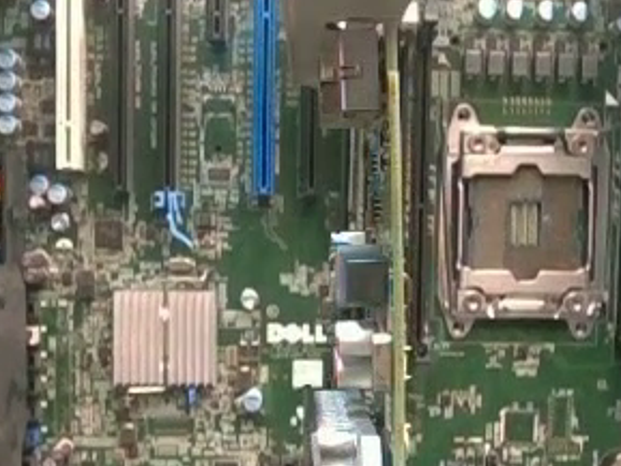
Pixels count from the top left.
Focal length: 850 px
1. What's the camera's distance to pixel (557, 187), in cm? Round it.
38
2. How far is pixel (613, 293) to pixel (557, 187), in cm? Round it.
5
3. What distance is there between pixel (594, 97) and pixel (91, 140), in cm? Round it.
22
4. depth of pixel (256, 437)
Use cm. Round it.
37
5. What's the z-distance of pixel (613, 293) from the camera, in cm? Round it.
38
6. I'd like the distance from the camera to pixel (594, 97). Use cm. Round it.
38
7. Distance of pixel (177, 50) relative to pixel (256, 437), in cm? Round it.
17
